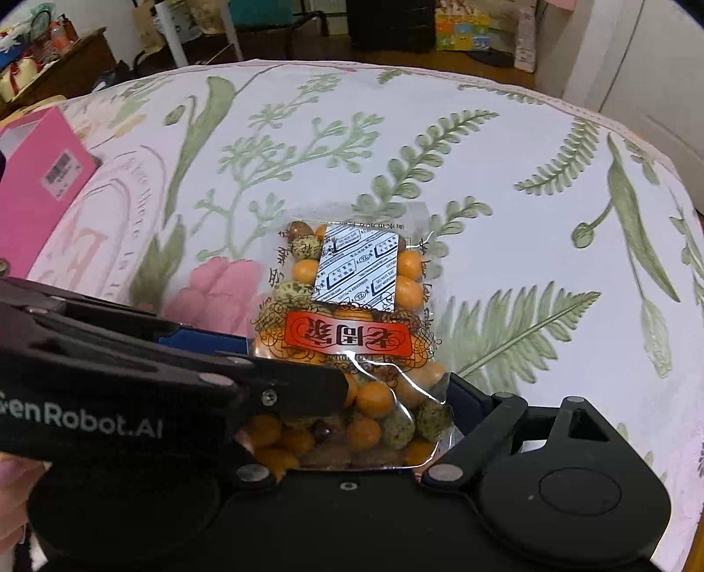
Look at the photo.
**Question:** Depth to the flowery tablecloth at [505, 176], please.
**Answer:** 21.0 centimetres

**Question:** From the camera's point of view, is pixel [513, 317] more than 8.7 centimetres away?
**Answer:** yes

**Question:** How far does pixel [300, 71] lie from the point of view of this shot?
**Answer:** 30.7 centimetres

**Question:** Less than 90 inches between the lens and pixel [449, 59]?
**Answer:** yes

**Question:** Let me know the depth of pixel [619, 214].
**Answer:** 18.8 centimetres

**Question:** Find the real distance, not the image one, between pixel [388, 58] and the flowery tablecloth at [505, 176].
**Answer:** 128.5 centimetres

